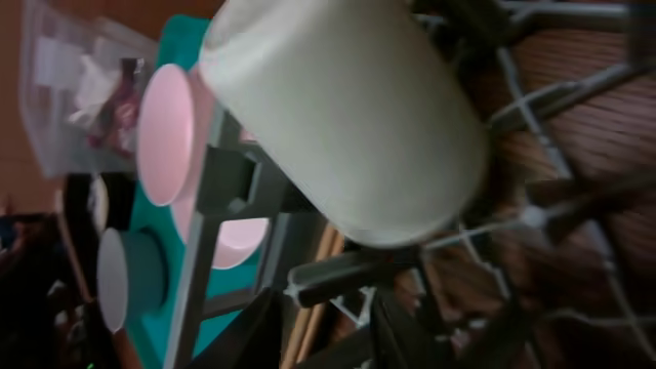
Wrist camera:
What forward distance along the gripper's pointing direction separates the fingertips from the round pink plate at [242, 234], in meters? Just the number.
0.165
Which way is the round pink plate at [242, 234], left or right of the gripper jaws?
left
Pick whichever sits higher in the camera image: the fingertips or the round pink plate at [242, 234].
the round pink plate at [242, 234]
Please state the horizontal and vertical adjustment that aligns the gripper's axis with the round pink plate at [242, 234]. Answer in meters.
left: 0.071 and down: 0.085
